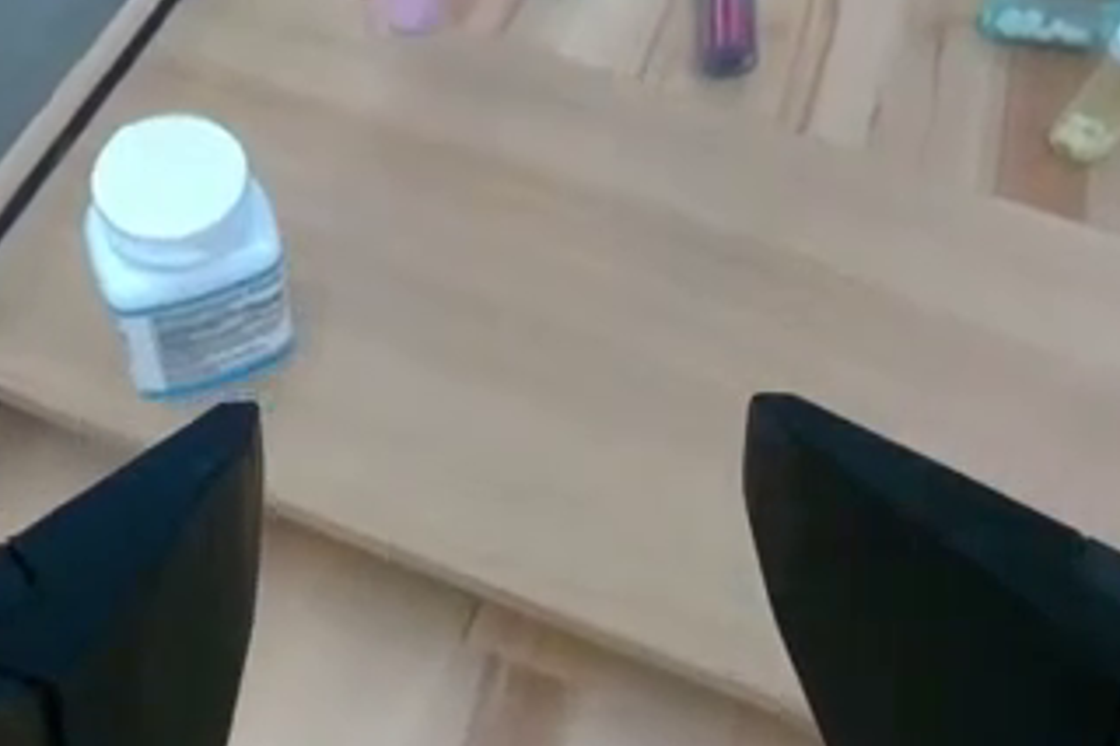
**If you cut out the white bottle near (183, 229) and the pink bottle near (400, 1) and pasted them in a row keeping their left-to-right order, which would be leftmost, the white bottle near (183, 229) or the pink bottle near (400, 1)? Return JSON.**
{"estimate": "the white bottle"}

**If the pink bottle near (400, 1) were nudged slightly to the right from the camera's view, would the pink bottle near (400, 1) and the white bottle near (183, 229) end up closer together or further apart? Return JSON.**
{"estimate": "further apart"}

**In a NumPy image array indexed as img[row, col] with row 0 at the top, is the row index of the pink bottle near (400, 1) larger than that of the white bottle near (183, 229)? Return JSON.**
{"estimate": "no"}

